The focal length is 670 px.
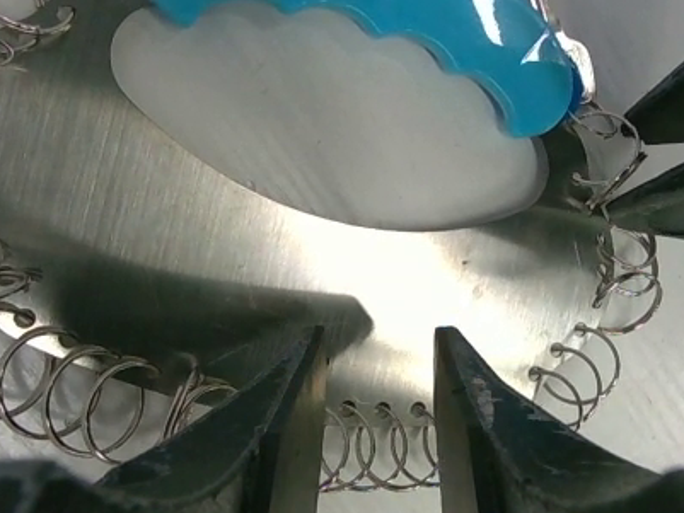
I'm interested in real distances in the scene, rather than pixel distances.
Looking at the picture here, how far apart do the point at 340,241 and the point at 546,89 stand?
70mm

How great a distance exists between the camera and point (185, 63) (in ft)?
0.51

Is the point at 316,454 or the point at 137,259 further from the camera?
the point at 137,259

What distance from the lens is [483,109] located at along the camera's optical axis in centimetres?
18.1

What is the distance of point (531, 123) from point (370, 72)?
4.6 centimetres

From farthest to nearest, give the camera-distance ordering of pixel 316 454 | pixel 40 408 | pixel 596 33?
pixel 596 33 → pixel 40 408 → pixel 316 454

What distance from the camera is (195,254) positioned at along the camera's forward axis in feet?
0.52

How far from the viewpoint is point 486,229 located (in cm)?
18.2

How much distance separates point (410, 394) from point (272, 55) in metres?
0.09

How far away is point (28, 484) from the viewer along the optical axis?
0.03m

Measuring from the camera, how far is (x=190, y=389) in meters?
0.16

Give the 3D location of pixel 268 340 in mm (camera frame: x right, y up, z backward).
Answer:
(-17, -20, -163)

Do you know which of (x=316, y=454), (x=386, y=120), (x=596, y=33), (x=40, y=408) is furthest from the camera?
(x=596, y=33)

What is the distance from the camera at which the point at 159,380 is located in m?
0.15

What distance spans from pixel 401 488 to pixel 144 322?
0.08 m

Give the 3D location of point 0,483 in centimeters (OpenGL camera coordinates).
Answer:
(-1.7, -1.1, -3.5)

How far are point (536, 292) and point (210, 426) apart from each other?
0.400 feet

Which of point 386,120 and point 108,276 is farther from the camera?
point 386,120

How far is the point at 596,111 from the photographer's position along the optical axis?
0.620 ft

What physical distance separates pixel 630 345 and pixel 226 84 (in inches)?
5.57

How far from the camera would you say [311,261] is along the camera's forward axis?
16.6cm

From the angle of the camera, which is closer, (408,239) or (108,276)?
(108,276)

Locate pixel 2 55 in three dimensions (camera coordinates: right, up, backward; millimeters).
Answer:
(-71, 42, -143)
